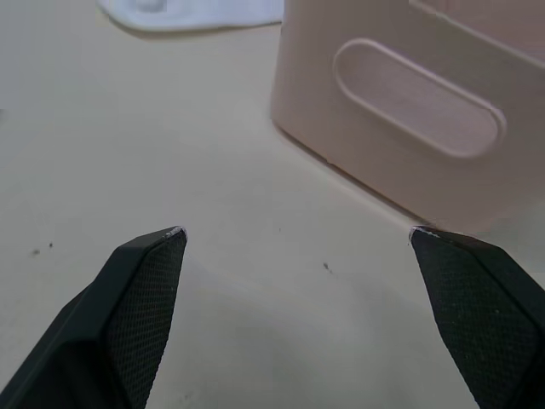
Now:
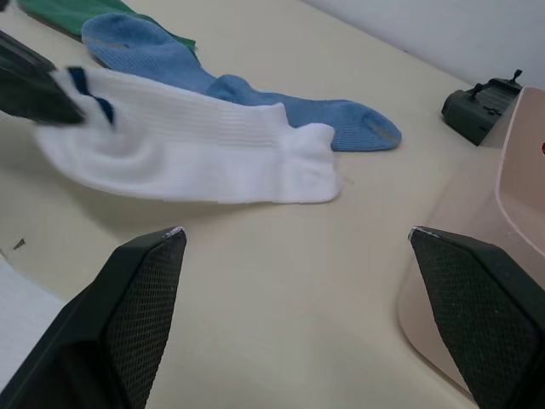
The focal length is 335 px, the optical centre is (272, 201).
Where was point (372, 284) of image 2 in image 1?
[261, 91]
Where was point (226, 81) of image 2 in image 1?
out of view
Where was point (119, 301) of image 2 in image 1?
on the gripper
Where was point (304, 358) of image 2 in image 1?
[174, 136]
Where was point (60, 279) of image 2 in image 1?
out of view
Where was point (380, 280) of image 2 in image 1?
[270, 89]
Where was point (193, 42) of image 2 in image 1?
out of view
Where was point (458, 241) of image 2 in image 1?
on the gripper
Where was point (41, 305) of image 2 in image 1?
out of view
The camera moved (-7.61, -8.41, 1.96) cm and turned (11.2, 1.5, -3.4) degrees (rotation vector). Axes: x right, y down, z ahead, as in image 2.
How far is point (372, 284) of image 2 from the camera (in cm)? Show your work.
In image 1: (261, 91)
Lens distortion: small
Corrected for the turn = (261, 91) rotated by (-11.2, -1.5, 3.4) degrees = (257, 159)
Parallax in y = 159 − 284 = -125 px
Pixels from centre = 159 − 201 = -42 px
Depth = (focal length × move down − pixels from centre × move ahead) ÷ parallax = (335 × (-8.41) − (-42) × 1.96) ÷ (-125) = (-2817.35 − (-82.32)) ÷ (-125) = -2735.03 ÷ (-125) = 21.9 cm
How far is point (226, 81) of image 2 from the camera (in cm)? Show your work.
In image 1: out of view, so can't triangulate
Depth by eye ≈ 31.7 cm
